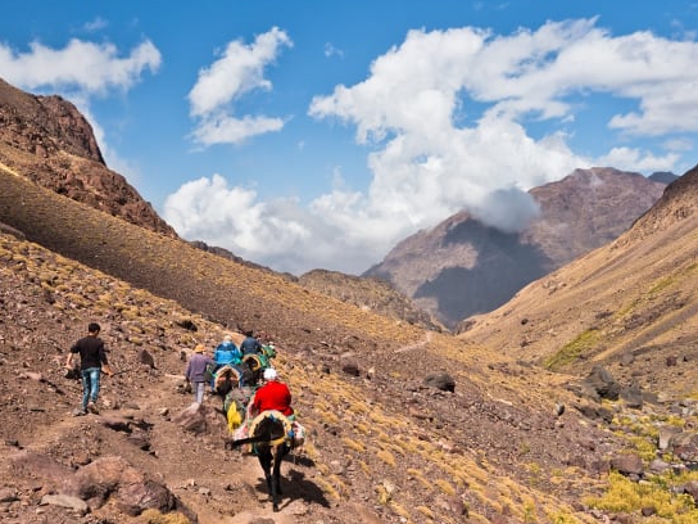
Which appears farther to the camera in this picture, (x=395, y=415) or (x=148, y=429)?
(x=395, y=415)

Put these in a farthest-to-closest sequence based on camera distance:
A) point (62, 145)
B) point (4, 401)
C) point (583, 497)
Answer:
point (62, 145) > point (583, 497) > point (4, 401)

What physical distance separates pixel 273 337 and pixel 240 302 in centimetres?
737

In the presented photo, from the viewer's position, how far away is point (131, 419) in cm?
1256

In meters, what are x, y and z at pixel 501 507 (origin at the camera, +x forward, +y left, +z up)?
(17.14, -4.51, -7.33)

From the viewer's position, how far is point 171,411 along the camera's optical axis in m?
14.1

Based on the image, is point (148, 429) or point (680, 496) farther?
point (680, 496)

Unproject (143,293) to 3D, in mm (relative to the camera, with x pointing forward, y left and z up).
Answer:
(28064, 9939, -1554)

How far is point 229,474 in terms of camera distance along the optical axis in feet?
38.3

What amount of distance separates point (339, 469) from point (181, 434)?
4037 millimetres

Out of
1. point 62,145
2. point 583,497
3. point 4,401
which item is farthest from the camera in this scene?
point 62,145

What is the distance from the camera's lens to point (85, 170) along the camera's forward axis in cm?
6624

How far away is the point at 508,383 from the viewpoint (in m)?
41.5

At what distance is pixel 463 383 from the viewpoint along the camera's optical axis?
122ft

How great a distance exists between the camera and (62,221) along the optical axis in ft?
138

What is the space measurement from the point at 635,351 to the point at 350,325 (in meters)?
40.1

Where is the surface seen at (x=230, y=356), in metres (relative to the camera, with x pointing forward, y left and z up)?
(15.74, 3.23, -2.58)

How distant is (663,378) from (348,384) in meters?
37.7

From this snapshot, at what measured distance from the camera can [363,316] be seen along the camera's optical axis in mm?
54071

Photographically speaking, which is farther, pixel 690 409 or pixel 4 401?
pixel 690 409

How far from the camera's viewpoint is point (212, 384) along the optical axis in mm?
16459

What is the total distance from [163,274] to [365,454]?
95.1 feet

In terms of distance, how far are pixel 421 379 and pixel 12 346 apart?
24727mm
